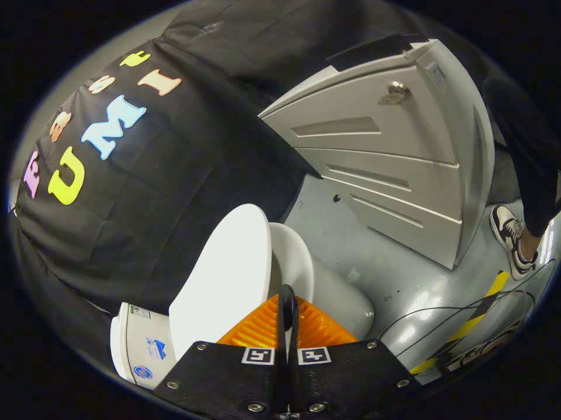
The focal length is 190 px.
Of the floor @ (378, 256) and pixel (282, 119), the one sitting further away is the floor @ (378, 256).
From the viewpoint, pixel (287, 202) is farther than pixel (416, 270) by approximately 82.3 cm.
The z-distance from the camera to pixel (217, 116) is 91.2 cm.
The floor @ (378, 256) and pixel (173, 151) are 104.3 cm apart.
